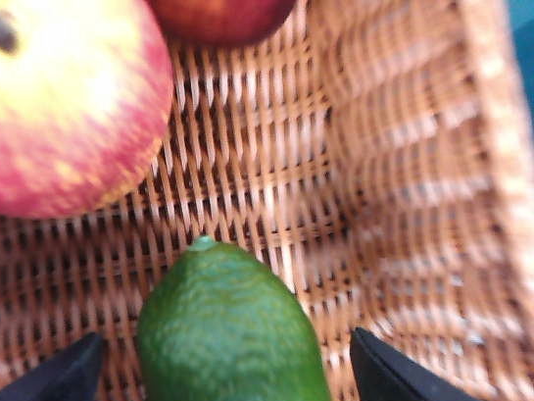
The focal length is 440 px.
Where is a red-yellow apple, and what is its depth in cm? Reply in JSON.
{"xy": [24, 98], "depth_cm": 9.3}
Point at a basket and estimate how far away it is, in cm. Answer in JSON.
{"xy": [397, 196], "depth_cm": 14.9}
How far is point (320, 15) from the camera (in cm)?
16.6
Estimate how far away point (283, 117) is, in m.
0.170
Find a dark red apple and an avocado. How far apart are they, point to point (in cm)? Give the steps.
Dark red apple: at (220, 15), depth ≈ 12.3 cm
Avocado: at (234, 377), depth ≈ 10.8 cm
Offset in the image plane ≈ 9.5 cm
Depth offset = 12.3 − 10.8 = 1.5 cm
Total distance = √(offset in the image plane² + depth offset²) = √(9.5² + 1.5²) = 9.6 cm
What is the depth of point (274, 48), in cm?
17.0
